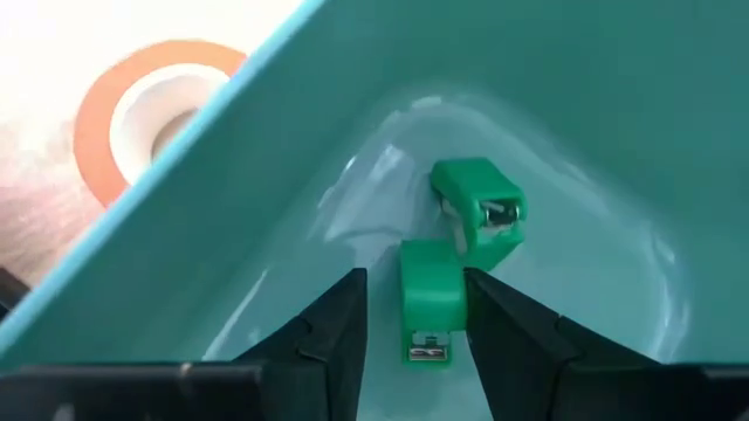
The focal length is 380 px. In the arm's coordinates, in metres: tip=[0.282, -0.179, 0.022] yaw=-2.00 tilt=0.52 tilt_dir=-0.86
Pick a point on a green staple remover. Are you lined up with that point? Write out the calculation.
Green staple remover: at (435, 297)
Where the gripper would land: (412, 280)
Gap right in the picture ≈ 0.003 m
Gap up in the picture ≈ -0.004 m
Picture right, in the arm's axes = (cos(yaw), sin(yaw)) = (cos(-2.00), sin(-2.00)) = (-0.416, -0.909)
Picture up, in the arm's axes = (-sin(yaw), cos(yaw)) = (0.909, -0.416)
Move = gap right × picture right + gap up × picture up = 0.003 × (-0.416, -0.909) + (-0.004) × (0.909, -0.416) = (-0.005, -0.001) m
New position = tip + move = (0.282, -0.179) + (-0.005, -0.001) = (0.277, -0.180) m
Distance to move = √((-0.005)² + (-0.001)²) = 0.005 m
Lined up (within 0.02 m)? 0.005 < 0.02, so yes
